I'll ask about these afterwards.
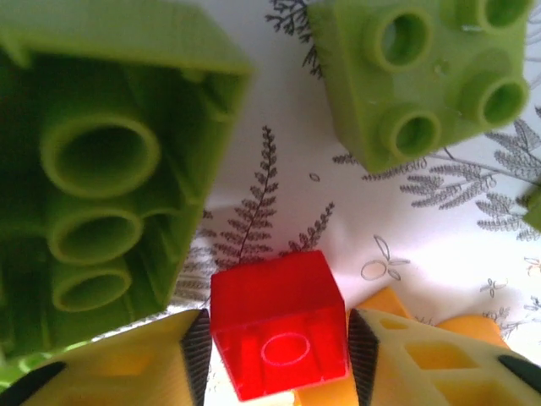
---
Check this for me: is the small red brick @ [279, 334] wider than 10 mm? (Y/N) Y.
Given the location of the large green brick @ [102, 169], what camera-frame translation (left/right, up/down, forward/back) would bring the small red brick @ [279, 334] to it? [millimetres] 27 mm to the left, 38 mm up and 35 mm back.
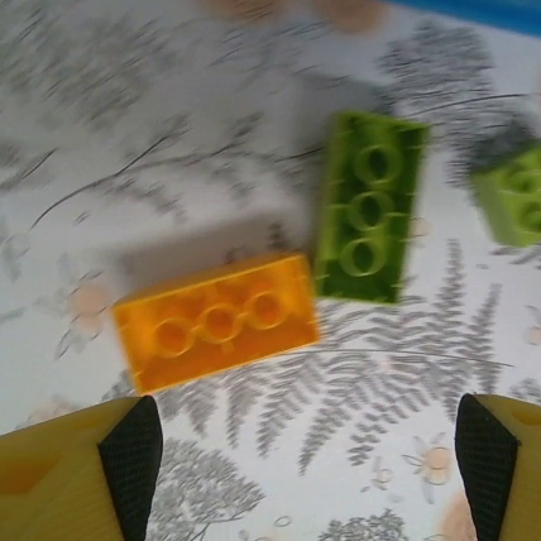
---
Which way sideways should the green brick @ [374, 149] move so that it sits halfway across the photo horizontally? Left.
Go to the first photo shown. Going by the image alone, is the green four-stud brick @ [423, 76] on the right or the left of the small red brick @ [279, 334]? Right.
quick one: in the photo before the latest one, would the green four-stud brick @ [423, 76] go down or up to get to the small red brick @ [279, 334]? Down.
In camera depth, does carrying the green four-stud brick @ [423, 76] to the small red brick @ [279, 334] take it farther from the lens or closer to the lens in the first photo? Farther.
